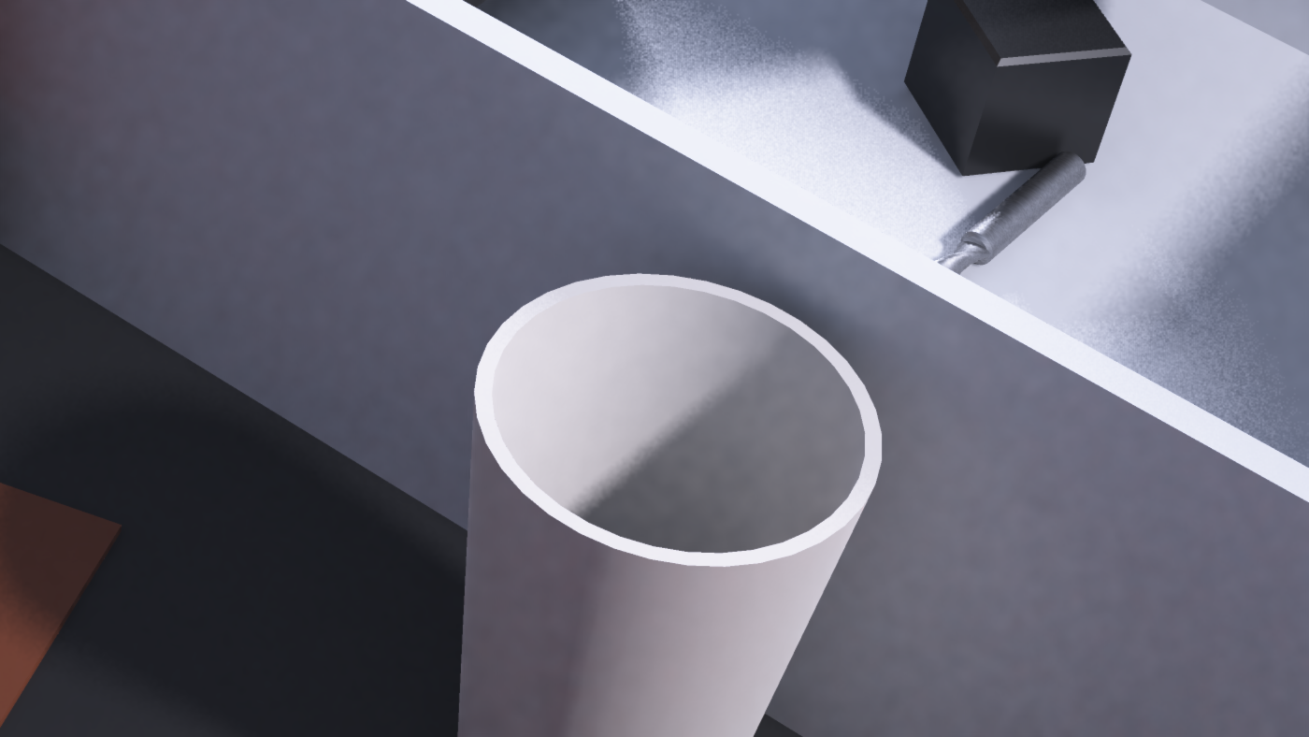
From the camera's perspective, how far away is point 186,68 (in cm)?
63.4

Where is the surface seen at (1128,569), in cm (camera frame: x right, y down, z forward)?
(8.5, 3.6, 56.4)

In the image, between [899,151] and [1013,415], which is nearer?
[1013,415]

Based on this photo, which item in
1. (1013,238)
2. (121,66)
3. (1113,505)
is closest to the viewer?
(1113,505)

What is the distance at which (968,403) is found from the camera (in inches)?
22.22

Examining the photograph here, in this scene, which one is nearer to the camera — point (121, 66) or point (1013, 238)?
point (121, 66)

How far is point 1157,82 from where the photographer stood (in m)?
0.81

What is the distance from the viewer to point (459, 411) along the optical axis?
642mm

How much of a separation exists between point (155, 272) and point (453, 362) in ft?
0.26

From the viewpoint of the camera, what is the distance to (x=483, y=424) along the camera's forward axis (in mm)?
534

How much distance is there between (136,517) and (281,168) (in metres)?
0.08

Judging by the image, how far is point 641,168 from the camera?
579 millimetres

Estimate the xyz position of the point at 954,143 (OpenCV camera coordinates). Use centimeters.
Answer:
(7.3, -5.5, 77.2)

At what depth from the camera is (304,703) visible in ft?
2.03

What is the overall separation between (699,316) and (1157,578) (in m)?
0.09

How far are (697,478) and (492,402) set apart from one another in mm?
66

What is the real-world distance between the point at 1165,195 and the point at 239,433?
24.9cm

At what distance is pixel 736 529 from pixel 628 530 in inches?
0.89

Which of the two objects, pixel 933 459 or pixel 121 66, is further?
pixel 121 66

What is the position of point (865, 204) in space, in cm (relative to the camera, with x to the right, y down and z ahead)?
(5.1, -3.9, 75.8)

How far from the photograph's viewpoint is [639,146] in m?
0.58

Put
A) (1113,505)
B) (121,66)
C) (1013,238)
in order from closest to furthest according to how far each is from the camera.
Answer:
(1113,505)
(121,66)
(1013,238)

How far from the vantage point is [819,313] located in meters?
0.57
